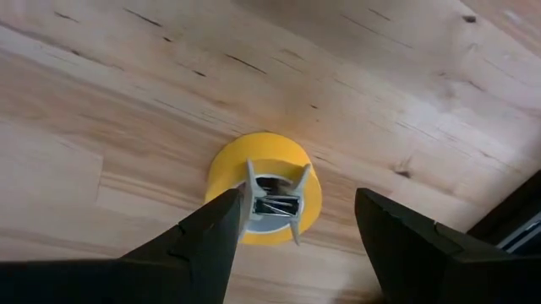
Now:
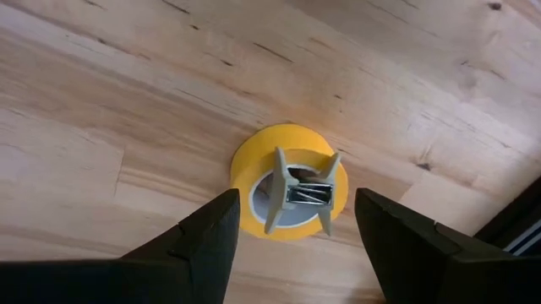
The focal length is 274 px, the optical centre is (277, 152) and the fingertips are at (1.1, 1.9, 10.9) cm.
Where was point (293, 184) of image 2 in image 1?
[259, 196]
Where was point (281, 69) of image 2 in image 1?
[255, 80]
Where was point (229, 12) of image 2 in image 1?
[201, 24]
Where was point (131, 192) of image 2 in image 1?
[112, 195]
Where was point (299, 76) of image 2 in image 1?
[273, 86]
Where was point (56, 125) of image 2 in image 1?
[36, 132]
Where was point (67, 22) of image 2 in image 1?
[40, 34]
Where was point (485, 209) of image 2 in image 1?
[468, 215]
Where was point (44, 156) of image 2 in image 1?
[25, 161]
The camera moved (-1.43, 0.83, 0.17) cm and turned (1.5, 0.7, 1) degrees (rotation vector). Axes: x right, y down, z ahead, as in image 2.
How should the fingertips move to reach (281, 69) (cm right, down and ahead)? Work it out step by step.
In image 1: (255, 80)
Lens distortion: small
With the camera's turn undone = (255, 80) rotated by (-1.5, -0.7, -1) degrees = (251, 88)
Parallax in x = 251 − 281 = -30 px
Pixels from centre = 251 − 277 = -26 px
Depth = (focal length × move right − pixels from centre × move ahead) ÷ parallax = (274 × (-1.43) − (-26) × 0.17) ÷ (-30) = (-391.82 − (-4.42)) ÷ (-30) = -387.4 ÷ (-30) = 12.9 cm
Right of the camera = (x − centre x) × depth ÷ focal length = (281 − 277) × 12.9 ÷ 274 = 0.2 cm
Down from the camera = (y − centre y) × depth ÷ focal length = (69 − 152) × 12.9 ÷ 274 = -3.9 cm
From the fingertips = (right, down, depth) − fingertips = (0.2, -3.9, 12.9) − (1.1, 1.9, 10.9) = (-0.9, -5.8, 2.0) cm
Would closing now pinch that exact spot? no
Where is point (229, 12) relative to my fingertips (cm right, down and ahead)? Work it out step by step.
In image 1: (201, 24)
Lens distortion: small
With the camera's turn undone = (201, 24) rotated by (-1.5, -0.7, -1) degrees = (196, 34)
Parallax in x = 196 − 229 = -33 px
Pixels from centre = 196 − 277 = -81 px
Depth = (focal length × move right − pixels from centre × move ahead) ÷ parallax = (274 × (-1.43) − (-81) × 0.17) ÷ (-33) = (-391.82 − (-13.77)) ÷ (-33) = -378.05 ÷ (-33) = 11.5 cm
Right of the camera = (x − centre x) × depth ÷ focal length = (229 − 277) × 11.5 ÷ 274 = -2.0 cm
Down from the camera = (y − centre y) × depth ÷ focal length = (12 − 152) × 11.5 ÷ 274 = -5.9 cm
From the fingertips = (right, down, depth) − fingertips = (-2.0, -5.9, 11.5) − (1.1, 1.9, 10.9) = (-3.1, -7.8, 0.6) cm
Would closing now pinch that exact spot? no
